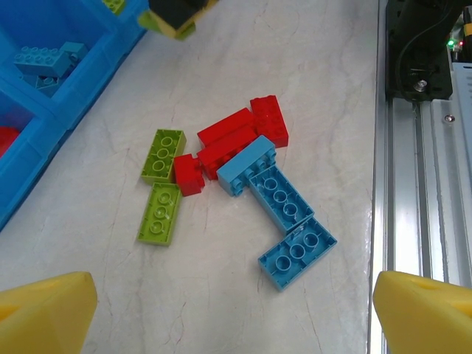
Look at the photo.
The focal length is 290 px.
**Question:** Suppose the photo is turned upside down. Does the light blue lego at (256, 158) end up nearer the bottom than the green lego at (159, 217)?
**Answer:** Yes.

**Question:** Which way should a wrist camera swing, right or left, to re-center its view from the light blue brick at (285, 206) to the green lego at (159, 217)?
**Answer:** Left.

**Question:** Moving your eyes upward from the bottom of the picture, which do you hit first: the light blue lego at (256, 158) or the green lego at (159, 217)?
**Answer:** The green lego.

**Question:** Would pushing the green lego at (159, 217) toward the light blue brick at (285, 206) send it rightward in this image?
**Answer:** Yes.

